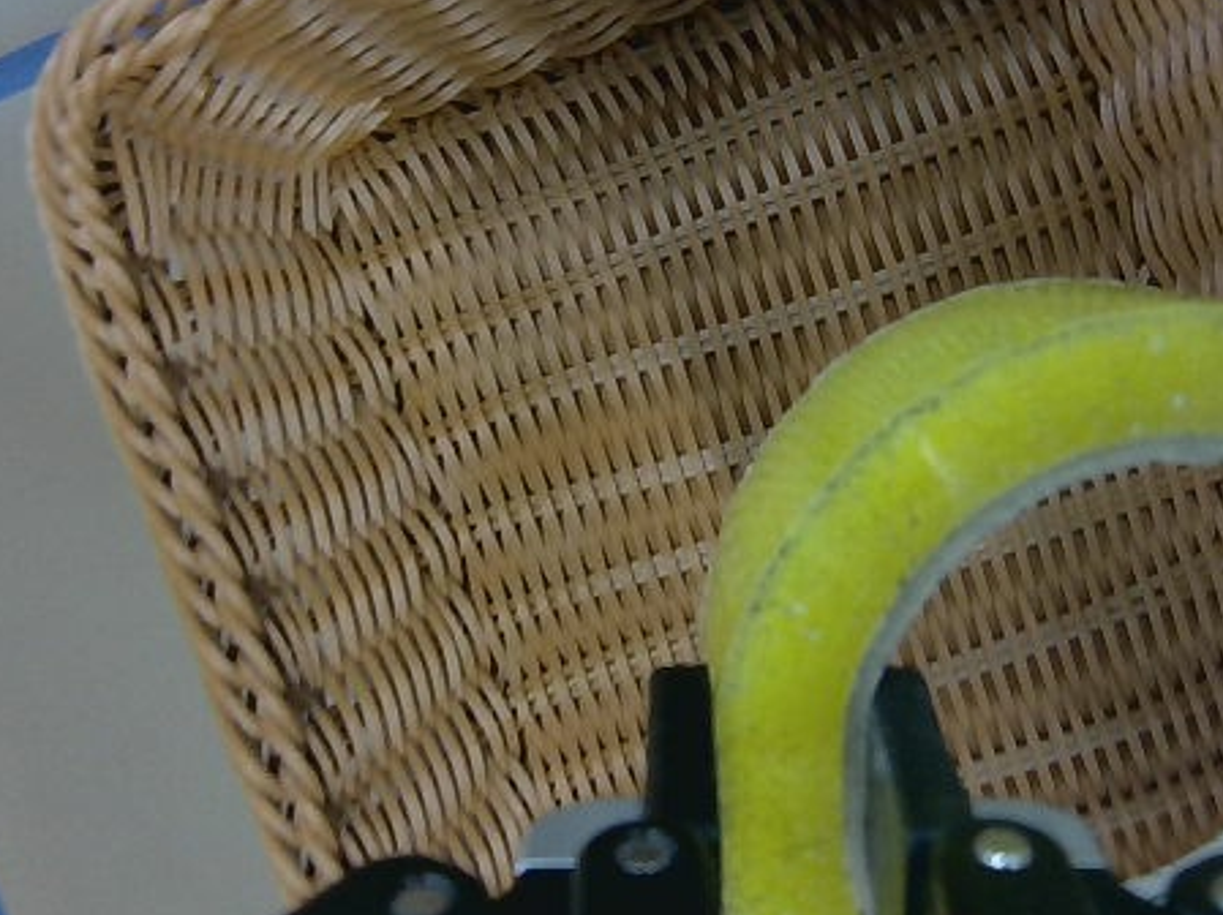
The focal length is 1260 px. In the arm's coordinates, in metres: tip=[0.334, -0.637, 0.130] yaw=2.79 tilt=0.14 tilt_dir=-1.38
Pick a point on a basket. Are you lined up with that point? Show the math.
Basket: pixel (475, 189)
Going straight down, the gripper lands at: (783, 749)
Error right in the image ≈ -0.069 m
Error up in the image ≈ 0.084 m
Image right, in the arm's axes = (cos(yaw), sin(yaw)) = (cos(2.79), sin(2.79)) = (-0.939, 0.344)
Image up, in the arm's axes = (-sin(yaw), cos(yaw)) = (-0.344, -0.939)
Move = error right · image right + error up · image up = -0.069 · (-0.939, 0.344) + 0.084 · (-0.344, -0.939) = (0.036, -0.103) m
Target = tip + move = (0.334, -0.637) + (0.036, -0.103) = (0.370, -0.740) m
Distance to move = √(0.036² + (-0.103)²) = 0.109 m
Lined up (within 0.02 m)? 0.109 ≥ 0.02, so no
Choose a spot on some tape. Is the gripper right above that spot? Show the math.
Tape: pixel (1014, 393)
Going straight down, the gripper lands at: (783, 749)
Error right in the image ≈ 0.025 m
Error up in the image ≈ 0.047 m
Image right, in the arm's axes = (cos(yaw), sin(yaw)) = (cos(2.79), sin(2.79)) = (-0.939, 0.344)
Image up, in the arm's axes = (-sin(yaw), cos(yaw)) = (-0.344, -0.939)
Move = error right · image right + error up · image up = 0.025 · (-0.939, 0.344) + 0.047 · (-0.344, -0.939) = (-0.040, -0.036) m
Target = tip + move = (0.334, -0.637) + (-0.040, -0.036) = (0.294, -0.673) m
Distance to move = √((-0.040)² + (-0.036)²) = 0.054 m
Lined up (within 0.02 m)? 0.054 ≥ 0.02, so no
